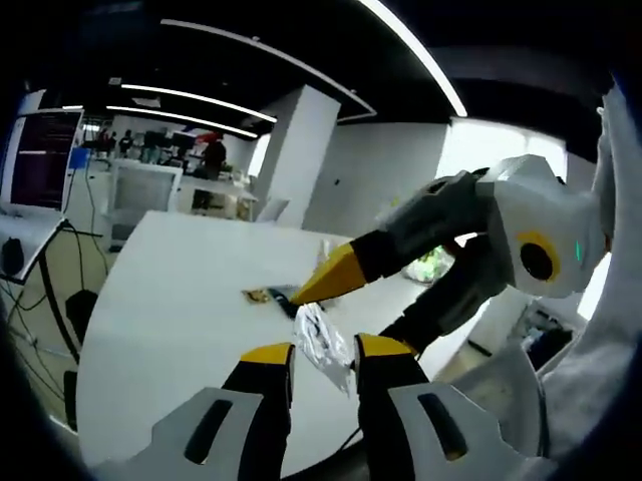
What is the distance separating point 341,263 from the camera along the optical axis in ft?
0.365

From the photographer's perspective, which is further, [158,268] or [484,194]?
[158,268]

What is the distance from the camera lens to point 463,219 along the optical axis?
101 mm

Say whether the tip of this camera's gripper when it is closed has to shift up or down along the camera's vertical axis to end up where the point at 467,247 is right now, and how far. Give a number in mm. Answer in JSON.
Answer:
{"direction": "up", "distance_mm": 46}

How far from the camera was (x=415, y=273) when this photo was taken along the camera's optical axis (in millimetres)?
1141

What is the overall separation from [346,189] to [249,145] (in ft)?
12.162

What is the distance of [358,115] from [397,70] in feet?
4.938

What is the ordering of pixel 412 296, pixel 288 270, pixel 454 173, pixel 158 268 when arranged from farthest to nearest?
pixel 454 173, pixel 412 296, pixel 288 270, pixel 158 268

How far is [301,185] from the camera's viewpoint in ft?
10.350

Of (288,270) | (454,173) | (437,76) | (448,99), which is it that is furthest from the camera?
(454,173)

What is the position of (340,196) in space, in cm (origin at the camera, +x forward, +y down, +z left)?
(363.4, -75.2, -27.2)

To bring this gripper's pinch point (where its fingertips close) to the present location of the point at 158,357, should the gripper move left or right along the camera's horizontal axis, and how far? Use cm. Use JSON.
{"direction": "left", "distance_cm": 25.8}

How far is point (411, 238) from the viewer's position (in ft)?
0.351

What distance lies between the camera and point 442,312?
118 mm

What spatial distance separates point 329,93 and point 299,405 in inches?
146.41

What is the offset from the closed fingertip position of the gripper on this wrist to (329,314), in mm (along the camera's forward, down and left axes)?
(413, 143, -15)

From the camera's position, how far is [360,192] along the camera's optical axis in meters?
3.329

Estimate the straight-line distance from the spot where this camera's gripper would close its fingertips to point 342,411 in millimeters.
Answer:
251

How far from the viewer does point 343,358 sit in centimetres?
13.2

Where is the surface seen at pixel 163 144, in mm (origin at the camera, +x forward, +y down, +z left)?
(3588, -2270, 3840)

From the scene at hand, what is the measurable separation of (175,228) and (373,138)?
3355 mm

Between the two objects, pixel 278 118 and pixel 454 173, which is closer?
pixel 454 173

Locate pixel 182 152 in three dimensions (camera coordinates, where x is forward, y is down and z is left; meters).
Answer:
(3.670, -1.948, 3.174)

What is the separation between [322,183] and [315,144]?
3.463ft

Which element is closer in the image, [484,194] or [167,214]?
[484,194]

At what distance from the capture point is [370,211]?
3.159 metres
